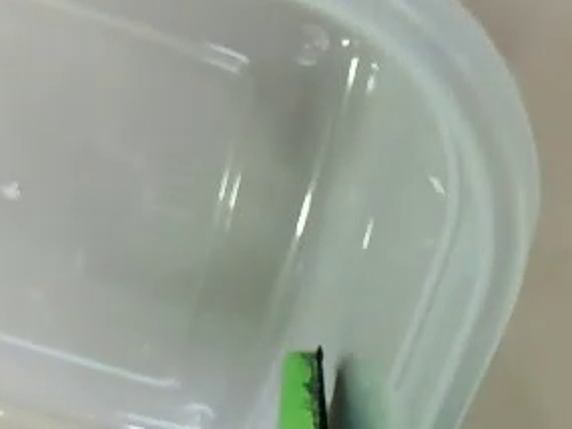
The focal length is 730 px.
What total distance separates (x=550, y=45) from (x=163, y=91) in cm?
9.7

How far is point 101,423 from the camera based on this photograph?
0.754 feet

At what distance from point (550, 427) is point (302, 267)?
0.100m

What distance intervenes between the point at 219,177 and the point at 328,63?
0.148ft

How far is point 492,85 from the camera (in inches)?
6.38

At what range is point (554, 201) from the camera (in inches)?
7.24

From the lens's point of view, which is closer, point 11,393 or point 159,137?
point 159,137

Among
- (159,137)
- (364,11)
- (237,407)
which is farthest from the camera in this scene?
(237,407)

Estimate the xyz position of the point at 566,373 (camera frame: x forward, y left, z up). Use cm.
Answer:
(20.7, -8.5, -4.9)

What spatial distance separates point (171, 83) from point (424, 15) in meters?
0.065

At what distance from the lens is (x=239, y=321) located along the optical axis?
0.210 meters

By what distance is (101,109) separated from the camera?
18.8cm

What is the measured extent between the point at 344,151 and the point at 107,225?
7.2cm

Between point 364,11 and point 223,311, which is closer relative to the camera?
point 364,11

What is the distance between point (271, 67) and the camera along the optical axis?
6.67 inches

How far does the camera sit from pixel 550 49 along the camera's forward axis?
166mm

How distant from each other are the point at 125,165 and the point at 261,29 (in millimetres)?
56

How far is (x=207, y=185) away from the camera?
0.193 metres

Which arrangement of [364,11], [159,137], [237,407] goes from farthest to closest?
[237,407]
[159,137]
[364,11]

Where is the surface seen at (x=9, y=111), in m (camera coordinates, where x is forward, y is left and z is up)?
(0.191, 0.077, 0.029)

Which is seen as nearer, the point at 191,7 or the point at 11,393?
the point at 191,7

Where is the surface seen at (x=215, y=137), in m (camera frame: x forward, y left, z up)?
(0.186, 0.018, 0.020)

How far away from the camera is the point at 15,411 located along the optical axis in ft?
0.754
